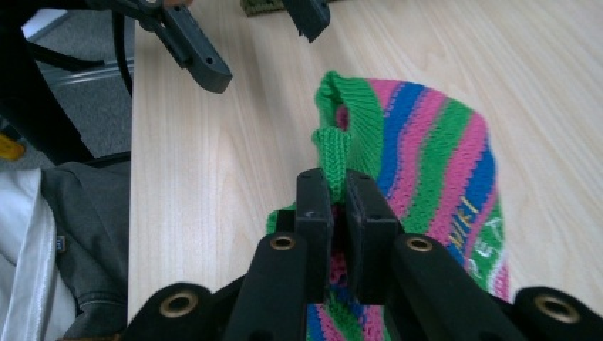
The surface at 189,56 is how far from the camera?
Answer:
147 millimetres
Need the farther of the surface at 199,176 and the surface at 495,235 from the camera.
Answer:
the surface at 199,176
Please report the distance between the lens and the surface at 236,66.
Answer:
263 millimetres
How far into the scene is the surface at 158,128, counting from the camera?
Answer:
235 millimetres
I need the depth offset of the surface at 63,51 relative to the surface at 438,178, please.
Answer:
1037 millimetres
